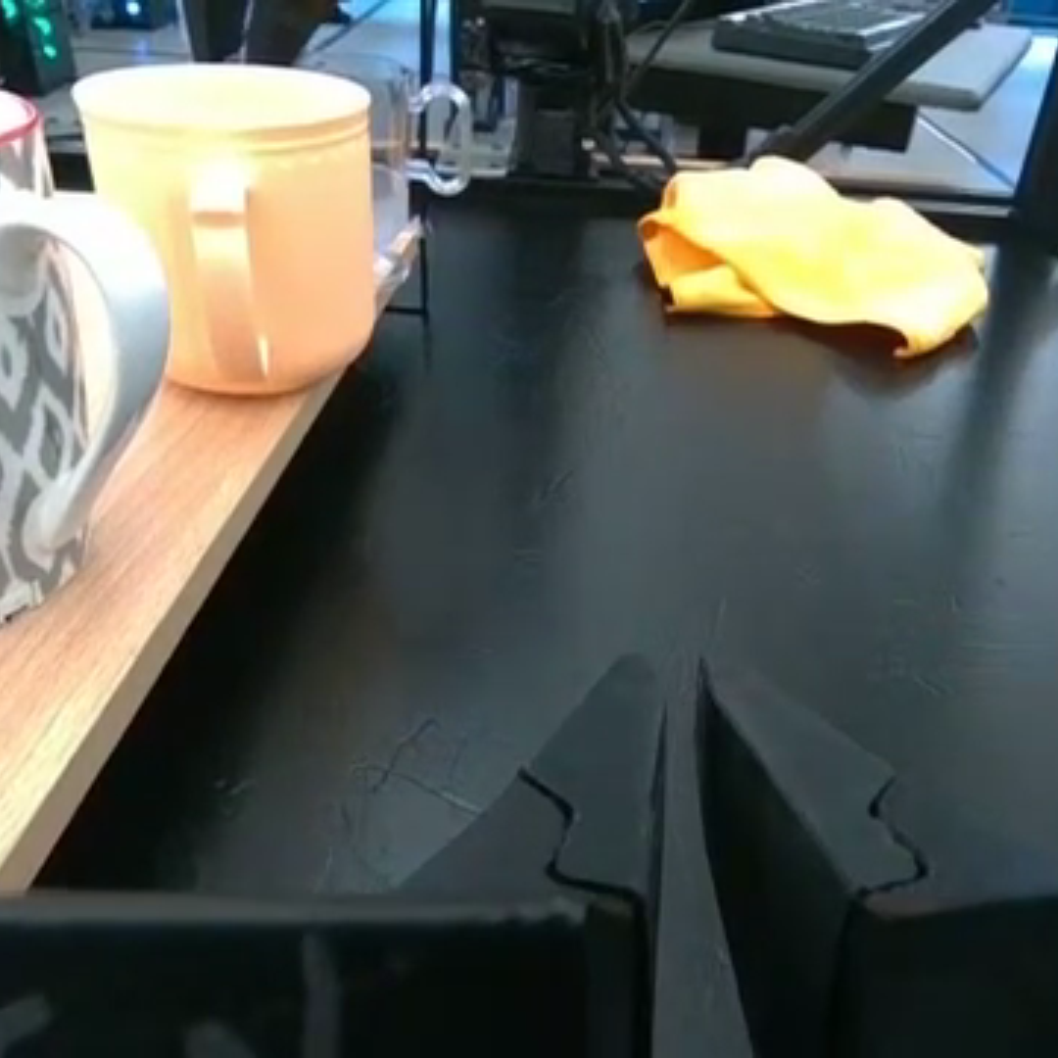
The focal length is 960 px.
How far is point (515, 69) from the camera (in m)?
0.644
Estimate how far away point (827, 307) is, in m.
0.532
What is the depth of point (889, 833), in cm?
6.9
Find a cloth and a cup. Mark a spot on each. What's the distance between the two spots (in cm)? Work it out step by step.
Cloth: pixel (765, 248), depth: about 54.8 cm
Cup: pixel (227, 145), depth: about 25.6 cm
Offset in the image plane: about 20.8 cm
Depth offset = 54.8 - 25.6 = 29.2 cm
Distance = sqrt(offset in the image plane^2 + depth offset^2) = sqrt(20.8^2 + 29.2^2) = 35.9 cm
